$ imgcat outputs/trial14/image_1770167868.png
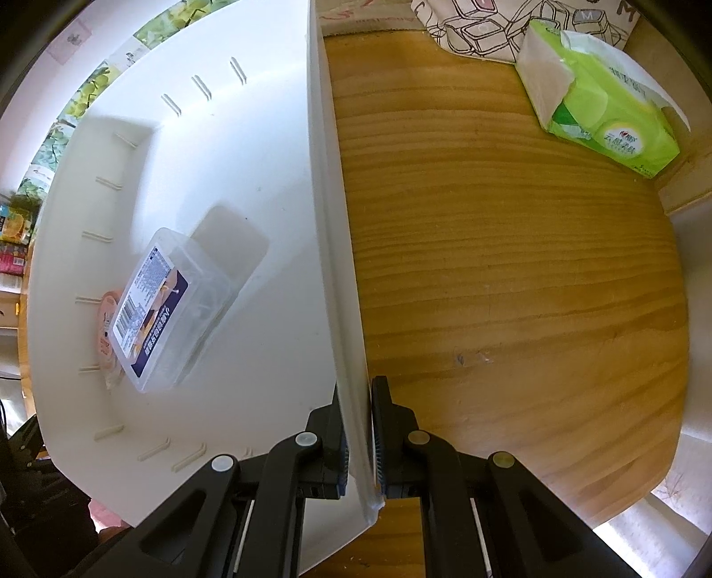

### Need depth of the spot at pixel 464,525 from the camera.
Close to 48 millimeters.

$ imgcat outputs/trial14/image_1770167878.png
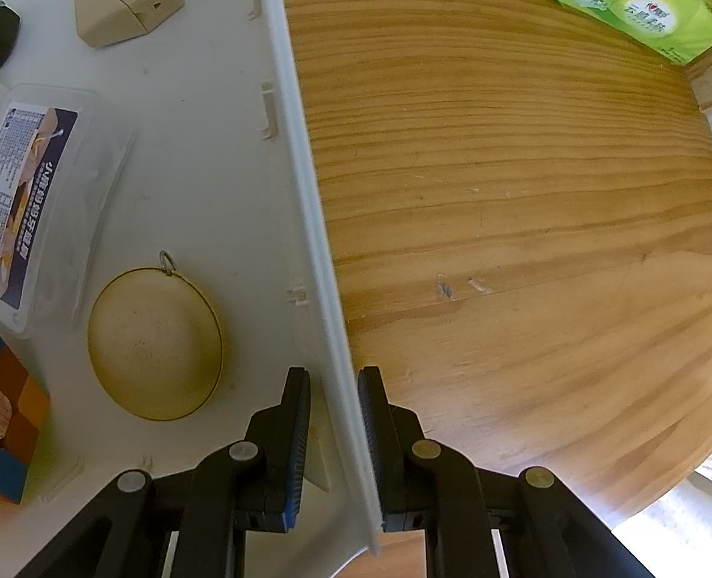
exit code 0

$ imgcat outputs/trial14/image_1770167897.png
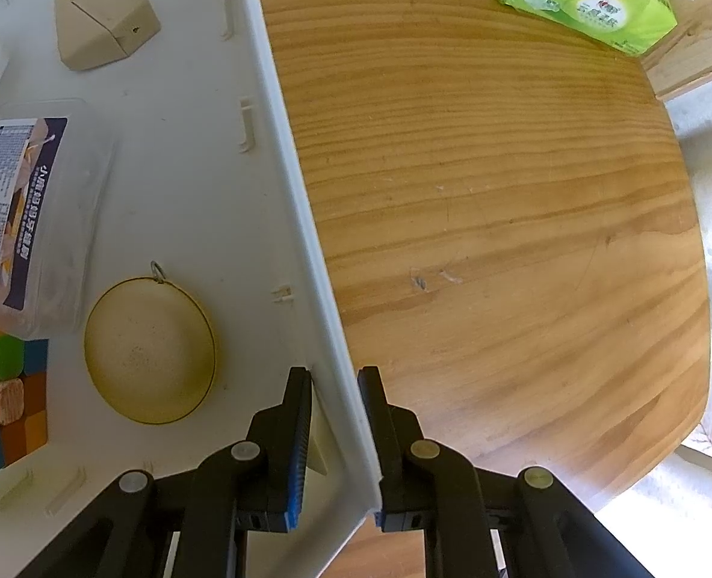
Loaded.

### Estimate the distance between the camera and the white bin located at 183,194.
154 millimeters, roughly.

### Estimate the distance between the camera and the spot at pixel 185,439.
Approximately 151 millimeters.

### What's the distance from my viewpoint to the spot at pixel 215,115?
Close to 155 millimeters.

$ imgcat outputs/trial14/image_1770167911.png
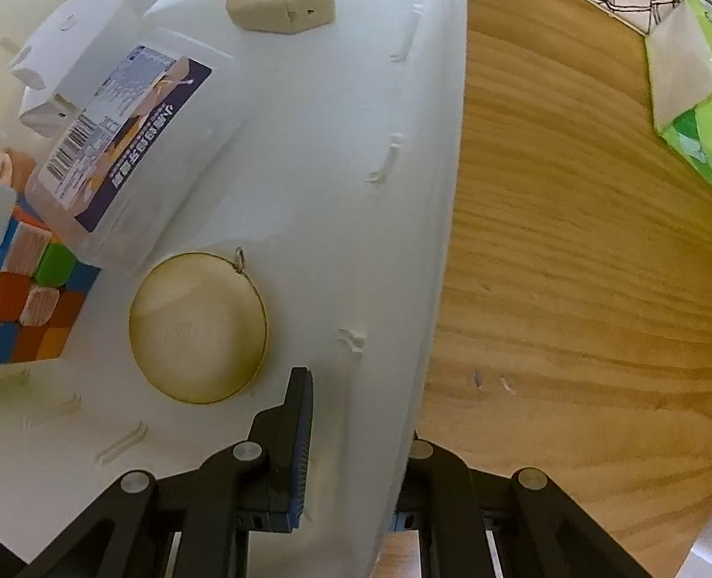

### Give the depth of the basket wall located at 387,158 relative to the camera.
Close to 135 millimeters.

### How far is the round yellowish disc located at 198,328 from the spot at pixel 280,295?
32 millimeters or so.

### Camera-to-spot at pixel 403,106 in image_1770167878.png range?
Roughly 147 millimeters.

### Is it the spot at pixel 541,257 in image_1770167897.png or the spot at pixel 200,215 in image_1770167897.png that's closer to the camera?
The spot at pixel 200,215 in image_1770167897.png, it seems.

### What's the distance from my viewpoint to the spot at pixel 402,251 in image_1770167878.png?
Estimated at 148 millimeters.

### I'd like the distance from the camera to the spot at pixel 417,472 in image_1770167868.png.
About 74 millimeters.

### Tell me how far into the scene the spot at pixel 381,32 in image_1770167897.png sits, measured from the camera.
I'd say 185 millimeters.

